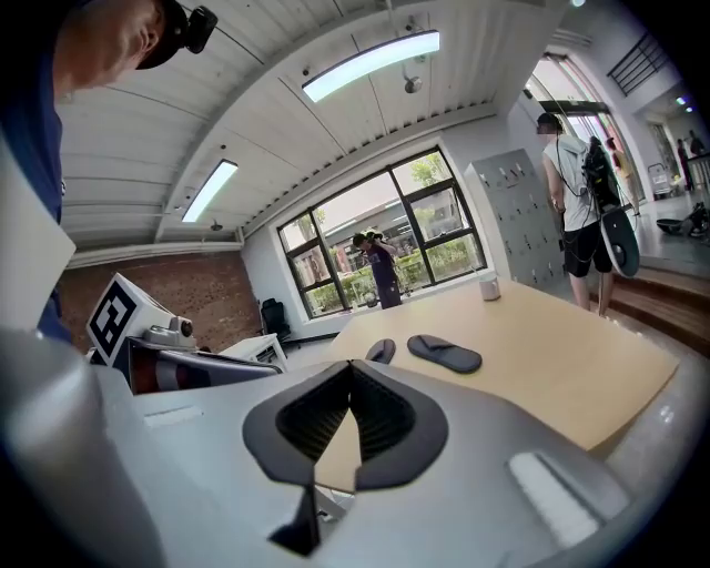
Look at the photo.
### Next, the distance between the point at (316, 293) and the point at (315, 173). (Unit: metres)
2.23 m

### Next, the distance between the point at (301, 286) and the point at (256, 313). (Unit: metres)
1.24 m

### Next, the distance between the point at (428, 262) and the point at (263, 223). (Unit: metres)
3.19 m

### whether the point at (316, 293) is farther from the viewer than the point at (315, 173)
True or false?
true

### Is it the case that the point at (473, 377) is closer to the camera than the point at (256, 313)? True or false?
true

